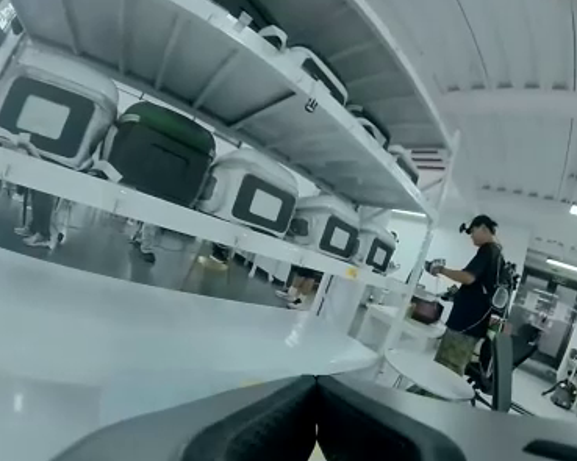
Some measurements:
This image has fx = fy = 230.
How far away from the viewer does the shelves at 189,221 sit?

47.4 centimetres

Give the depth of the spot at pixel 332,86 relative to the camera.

80.6 centimetres

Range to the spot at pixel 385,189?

112.7 centimetres

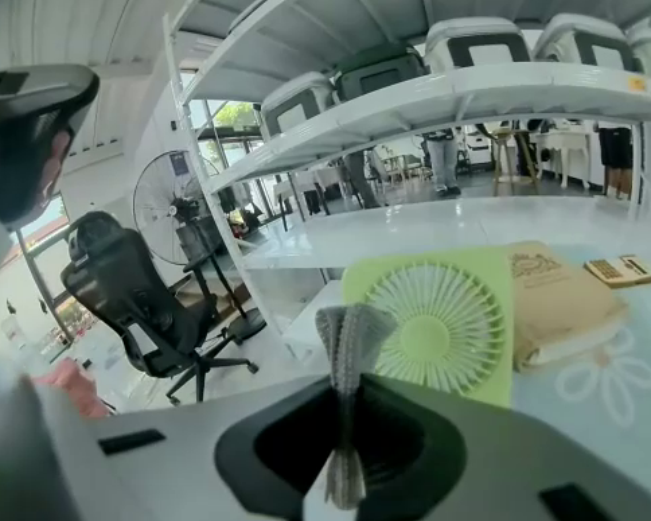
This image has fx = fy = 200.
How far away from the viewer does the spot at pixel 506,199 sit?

69.1 centimetres

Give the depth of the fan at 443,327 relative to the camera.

12.9 centimetres

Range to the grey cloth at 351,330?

9.6 centimetres

